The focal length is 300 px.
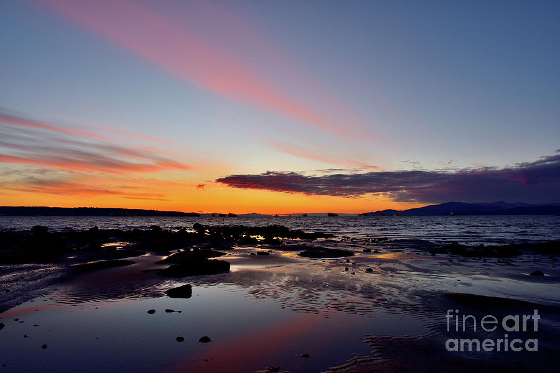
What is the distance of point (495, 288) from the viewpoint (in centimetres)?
1391

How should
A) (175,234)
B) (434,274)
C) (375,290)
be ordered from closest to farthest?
(375,290) → (434,274) → (175,234)

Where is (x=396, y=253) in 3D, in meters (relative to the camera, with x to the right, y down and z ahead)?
(11.52, 6.70, 29.41)

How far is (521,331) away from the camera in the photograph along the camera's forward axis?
8.66 m

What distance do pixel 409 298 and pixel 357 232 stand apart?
6352 cm

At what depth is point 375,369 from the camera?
6289 mm

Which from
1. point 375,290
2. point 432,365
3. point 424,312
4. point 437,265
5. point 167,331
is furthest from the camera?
point 437,265

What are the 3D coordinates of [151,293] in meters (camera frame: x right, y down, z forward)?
(-5.44, 4.54, 12.54)

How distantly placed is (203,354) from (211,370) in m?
0.80

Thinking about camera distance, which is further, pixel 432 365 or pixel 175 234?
pixel 175 234

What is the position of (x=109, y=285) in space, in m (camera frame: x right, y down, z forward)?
(-8.07, 4.70, 14.04)

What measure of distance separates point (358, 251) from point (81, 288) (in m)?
25.2

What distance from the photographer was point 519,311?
10289 mm

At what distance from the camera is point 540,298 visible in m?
12.2

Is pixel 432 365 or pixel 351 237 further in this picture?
pixel 351 237

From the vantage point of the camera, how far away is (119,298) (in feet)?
38.8

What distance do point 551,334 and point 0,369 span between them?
13476 mm

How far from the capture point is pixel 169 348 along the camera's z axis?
7145 mm

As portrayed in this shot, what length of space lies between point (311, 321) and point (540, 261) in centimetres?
2469

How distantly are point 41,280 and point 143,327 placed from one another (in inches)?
410

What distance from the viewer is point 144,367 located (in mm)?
6246

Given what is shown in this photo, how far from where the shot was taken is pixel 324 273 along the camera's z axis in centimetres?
1766

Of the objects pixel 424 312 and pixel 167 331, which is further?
pixel 424 312
